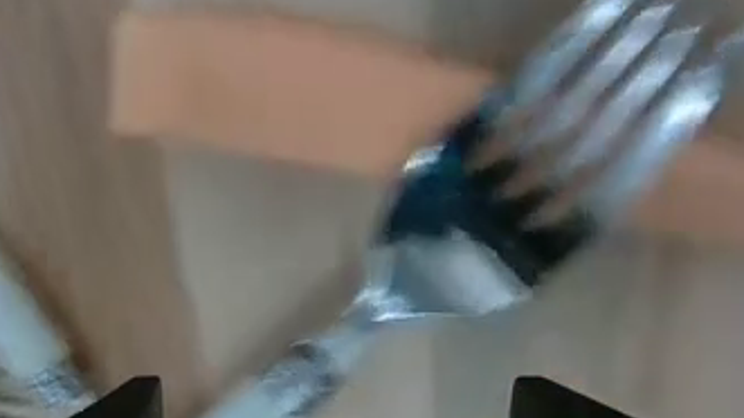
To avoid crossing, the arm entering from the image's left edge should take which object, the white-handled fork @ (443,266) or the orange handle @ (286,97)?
The orange handle.
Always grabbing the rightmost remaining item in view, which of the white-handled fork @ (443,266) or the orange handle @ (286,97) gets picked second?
The orange handle.
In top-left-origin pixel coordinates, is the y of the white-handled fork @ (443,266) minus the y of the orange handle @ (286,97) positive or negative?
Positive.
